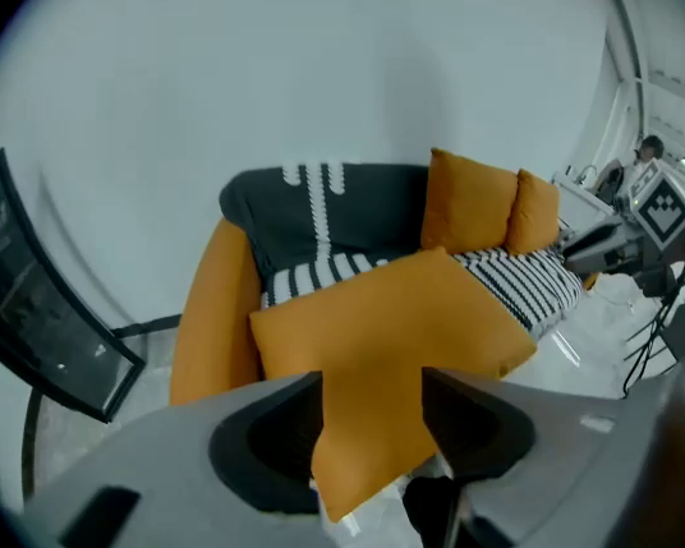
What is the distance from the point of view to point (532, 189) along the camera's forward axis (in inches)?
20.11

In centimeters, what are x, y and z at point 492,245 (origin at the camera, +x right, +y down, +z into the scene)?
(65.1, -12.9, 69.5)

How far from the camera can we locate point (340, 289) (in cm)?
39.8

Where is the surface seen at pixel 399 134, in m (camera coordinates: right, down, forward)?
(0.179, -0.474, 0.554)

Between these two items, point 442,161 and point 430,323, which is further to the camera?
point 442,161

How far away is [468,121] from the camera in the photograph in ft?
1.798

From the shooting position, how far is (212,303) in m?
0.319

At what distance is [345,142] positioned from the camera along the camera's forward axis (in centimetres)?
54.1

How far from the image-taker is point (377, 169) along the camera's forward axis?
0.586 metres

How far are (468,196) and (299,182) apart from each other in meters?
0.531

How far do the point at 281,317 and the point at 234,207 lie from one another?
1.178 feet

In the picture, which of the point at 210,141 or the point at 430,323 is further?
the point at 210,141

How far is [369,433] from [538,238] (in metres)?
1.013

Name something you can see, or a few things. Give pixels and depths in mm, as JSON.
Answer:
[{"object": "cushion", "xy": [387, 321], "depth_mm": 334}]

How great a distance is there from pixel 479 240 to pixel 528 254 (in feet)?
0.996

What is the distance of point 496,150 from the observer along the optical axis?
2.130 feet

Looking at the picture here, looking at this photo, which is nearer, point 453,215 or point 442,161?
point 442,161

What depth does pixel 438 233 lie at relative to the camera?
591 millimetres
